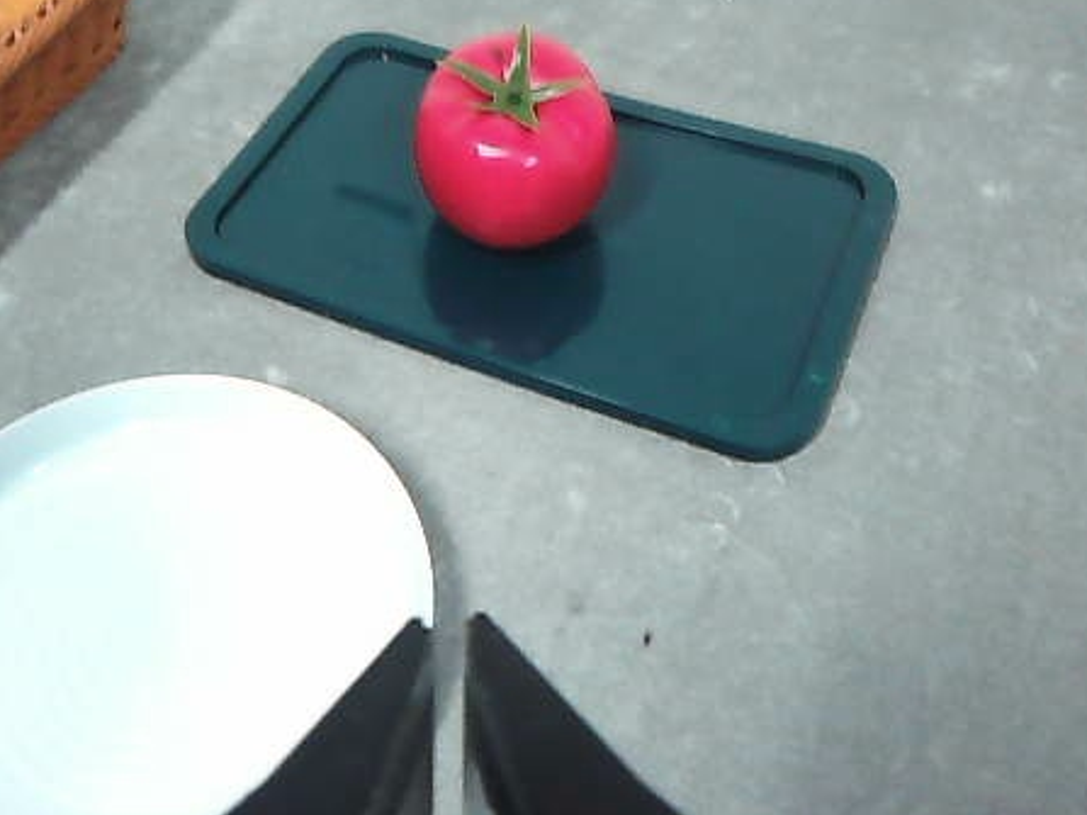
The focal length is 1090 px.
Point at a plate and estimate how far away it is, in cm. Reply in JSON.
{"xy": [117, 611], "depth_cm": 36.2}
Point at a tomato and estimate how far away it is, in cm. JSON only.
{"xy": [511, 139], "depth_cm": 39.8}
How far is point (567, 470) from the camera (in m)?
0.39
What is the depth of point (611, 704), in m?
0.34
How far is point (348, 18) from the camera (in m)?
0.55
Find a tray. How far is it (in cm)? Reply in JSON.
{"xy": [696, 310], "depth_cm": 42.6}
